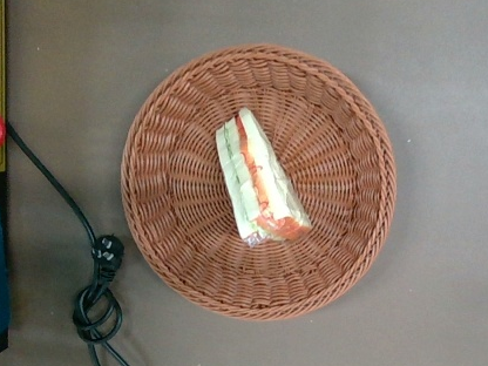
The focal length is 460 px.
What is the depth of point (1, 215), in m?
0.538
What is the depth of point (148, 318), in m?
0.578
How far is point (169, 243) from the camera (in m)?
0.521
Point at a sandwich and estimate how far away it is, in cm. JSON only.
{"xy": [259, 178], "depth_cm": 43.1}
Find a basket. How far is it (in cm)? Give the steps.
Position in the image: (176, 184)
Edge pixels: (258, 45), (258, 320)
Apparent size = 320 - 45 = 275 px
Real size ≈ 29.2 cm
Depth = focal length * real size / apparent size = 460 * 29.2 / 275 = 48.8 cm
